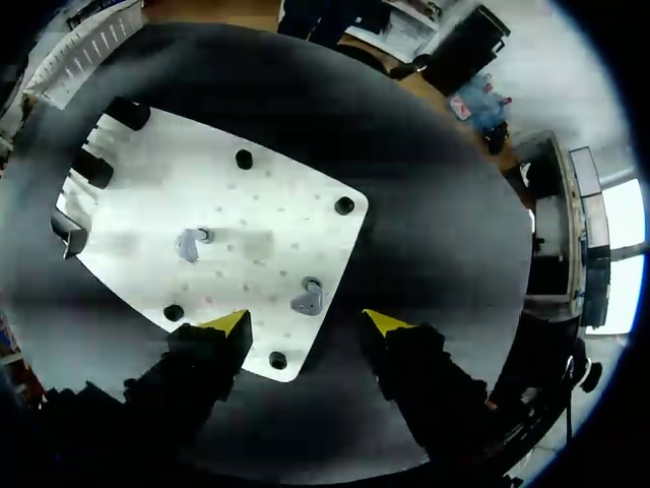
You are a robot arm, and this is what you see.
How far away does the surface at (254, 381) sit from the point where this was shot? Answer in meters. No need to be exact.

0.14 meters.

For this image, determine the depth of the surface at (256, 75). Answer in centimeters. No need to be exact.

17 centimeters.

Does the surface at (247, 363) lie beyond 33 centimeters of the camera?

Nope.

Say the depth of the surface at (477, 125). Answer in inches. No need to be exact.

50 inches.

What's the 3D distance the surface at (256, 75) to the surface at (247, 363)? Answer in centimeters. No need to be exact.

26 centimeters.

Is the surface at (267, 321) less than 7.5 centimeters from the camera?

Nope.

